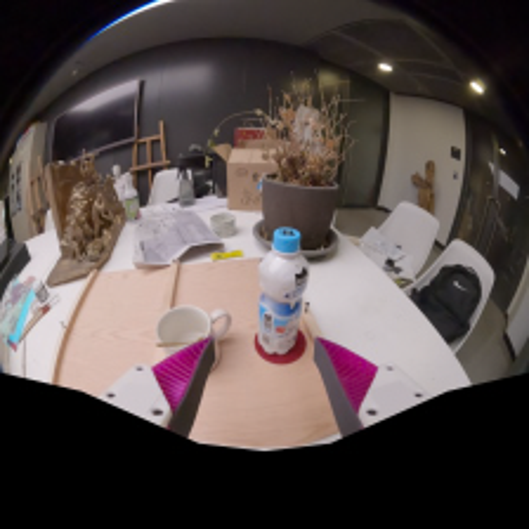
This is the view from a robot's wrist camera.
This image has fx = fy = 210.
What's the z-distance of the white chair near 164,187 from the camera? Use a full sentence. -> In this image, the depth of the white chair near 164,187 is roughly 62.0 inches.
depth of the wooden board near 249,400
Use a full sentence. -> Seen from the camera, the wooden board near 249,400 lies at a depth of 9.9 inches.
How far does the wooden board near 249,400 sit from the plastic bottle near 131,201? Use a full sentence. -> In the real scene, the plastic bottle near 131,201 and the wooden board near 249,400 are separated by 32.6 inches, point to point.
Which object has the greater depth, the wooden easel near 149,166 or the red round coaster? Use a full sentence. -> Looking at the wooden easel near 149,166 and the red round coaster, the one further back is the wooden easel.
